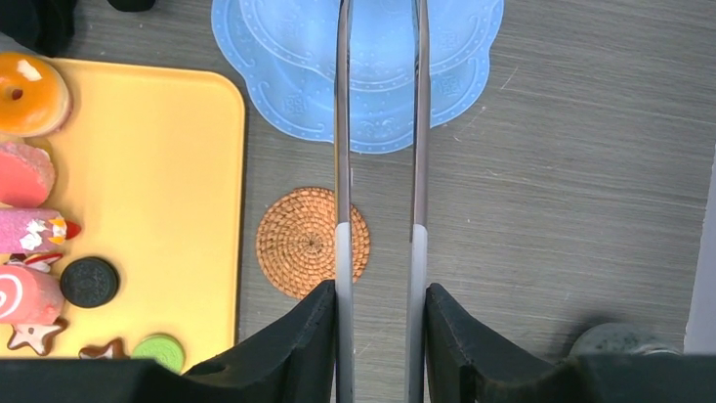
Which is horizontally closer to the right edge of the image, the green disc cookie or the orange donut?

The green disc cookie

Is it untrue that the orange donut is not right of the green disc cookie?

No

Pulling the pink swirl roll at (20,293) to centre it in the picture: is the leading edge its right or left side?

Right

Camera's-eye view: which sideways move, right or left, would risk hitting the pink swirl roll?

Left

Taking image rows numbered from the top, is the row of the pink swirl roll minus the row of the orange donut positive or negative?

Positive

